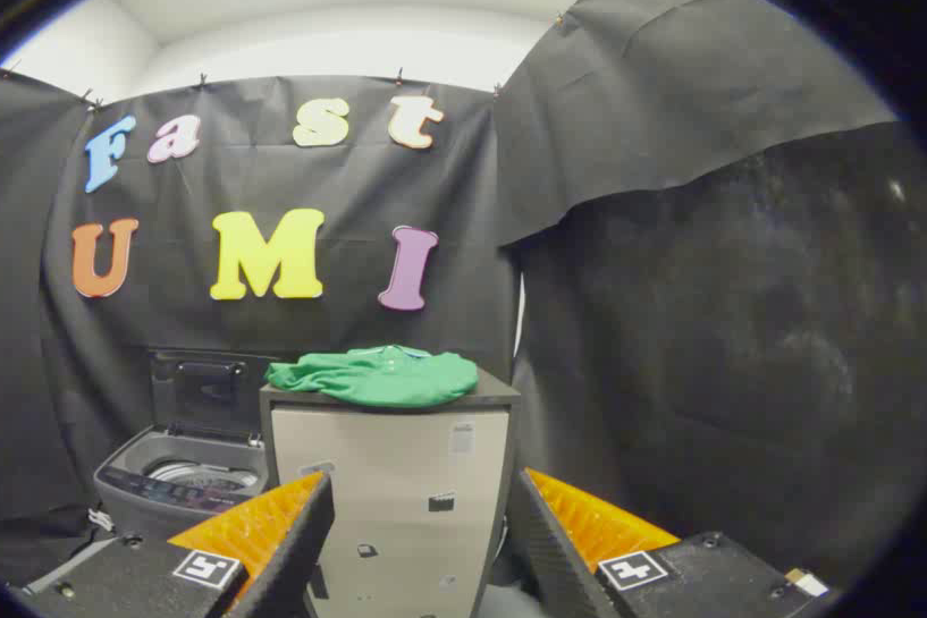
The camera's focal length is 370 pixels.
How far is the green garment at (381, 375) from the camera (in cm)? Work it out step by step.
True span ~ 31.3 cm
Opposite edges: (267, 375), (477, 375)
Apparent span = 477 - 267 = 210 px
Distance = focal length * true span / apparent span = 370 * 31.3 / 210 = 55.1 cm
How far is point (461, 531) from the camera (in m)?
0.544
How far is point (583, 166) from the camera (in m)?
0.676
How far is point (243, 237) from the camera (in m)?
0.996
